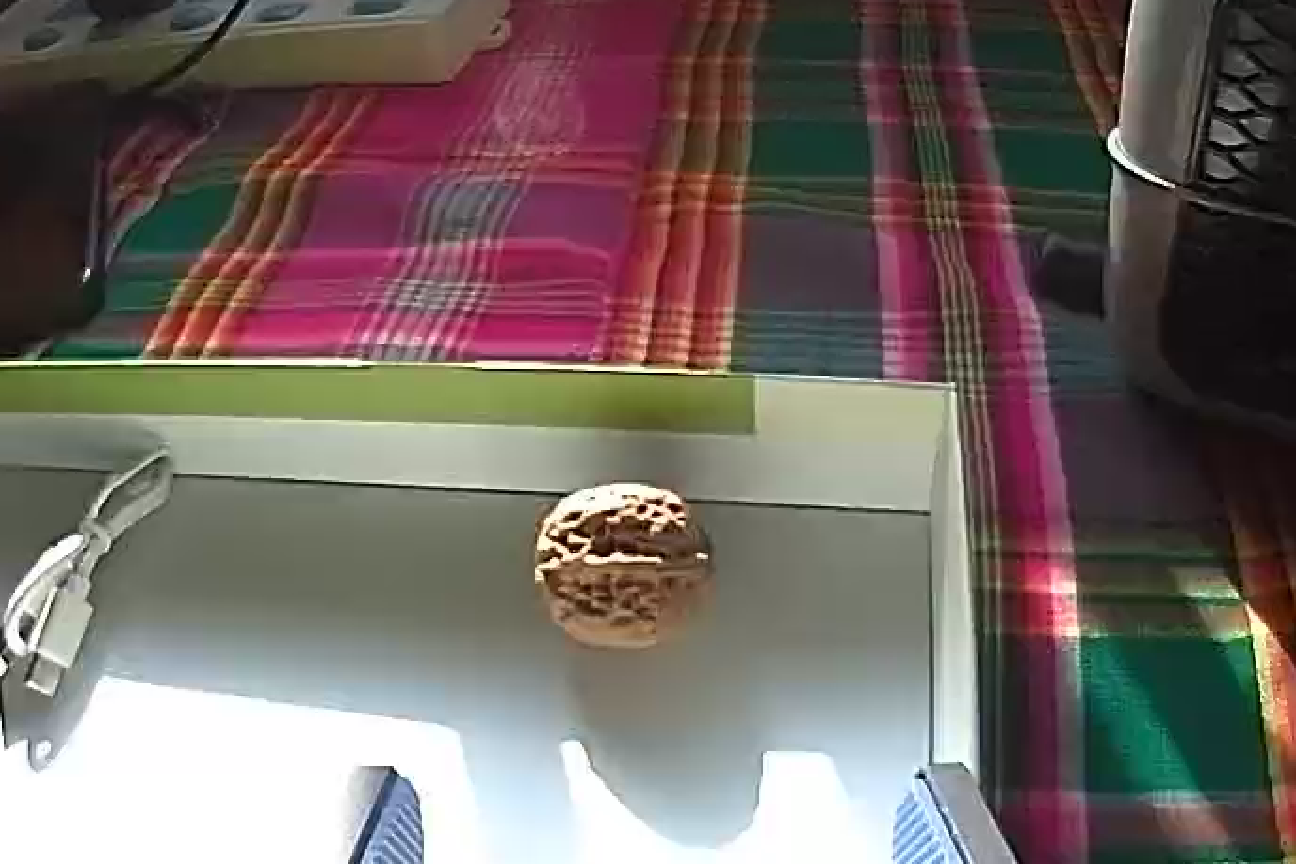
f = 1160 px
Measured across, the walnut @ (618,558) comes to 31 mm.
